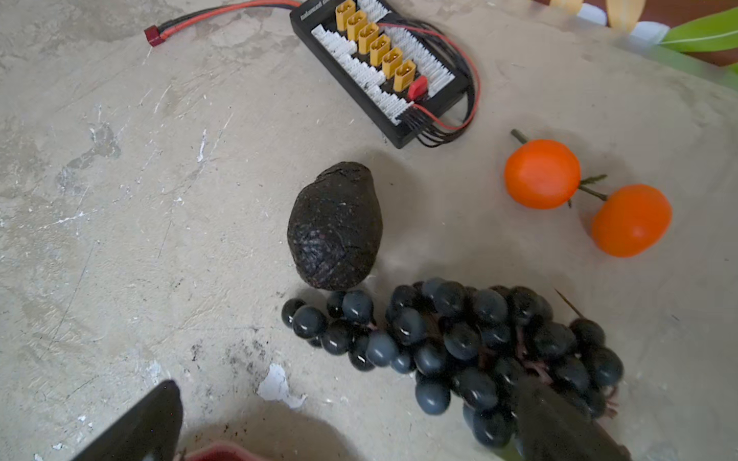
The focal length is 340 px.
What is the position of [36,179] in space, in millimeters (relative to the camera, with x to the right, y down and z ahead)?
(-264, -37, 251)

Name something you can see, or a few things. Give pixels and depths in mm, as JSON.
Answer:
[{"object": "black charging board", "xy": [379, 58], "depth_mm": 255}, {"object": "brown avocado", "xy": [333, 225], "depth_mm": 190}]

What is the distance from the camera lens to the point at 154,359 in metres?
0.226

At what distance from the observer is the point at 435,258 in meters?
0.242

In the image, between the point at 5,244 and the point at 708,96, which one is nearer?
the point at 5,244

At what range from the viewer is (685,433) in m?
0.223

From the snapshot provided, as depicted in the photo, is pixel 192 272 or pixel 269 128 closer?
pixel 192 272

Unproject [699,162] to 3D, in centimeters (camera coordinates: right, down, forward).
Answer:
(23.3, -4.6, 25.9)

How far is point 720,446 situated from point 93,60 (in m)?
0.511

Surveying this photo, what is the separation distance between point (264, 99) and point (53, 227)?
0.184 metres

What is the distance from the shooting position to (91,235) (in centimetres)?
24.2

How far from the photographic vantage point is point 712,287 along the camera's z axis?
0.240 metres

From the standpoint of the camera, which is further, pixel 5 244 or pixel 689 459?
pixel 5 244

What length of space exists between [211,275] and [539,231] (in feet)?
0.754

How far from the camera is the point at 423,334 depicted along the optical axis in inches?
7.53

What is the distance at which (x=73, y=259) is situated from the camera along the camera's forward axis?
0.784 ft

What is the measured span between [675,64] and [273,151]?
13.01 inches

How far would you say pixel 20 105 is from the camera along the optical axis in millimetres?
265
